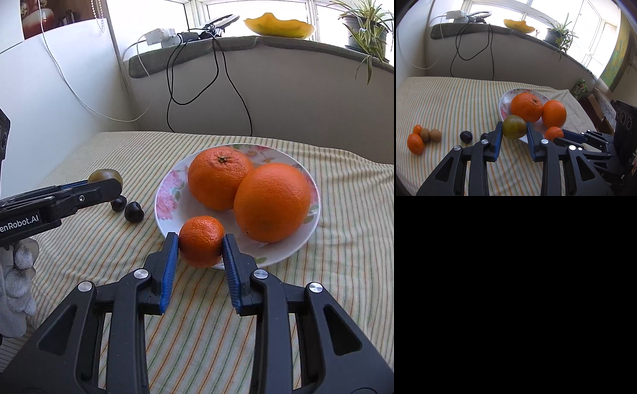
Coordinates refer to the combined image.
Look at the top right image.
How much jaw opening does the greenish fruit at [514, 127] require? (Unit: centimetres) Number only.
2.9
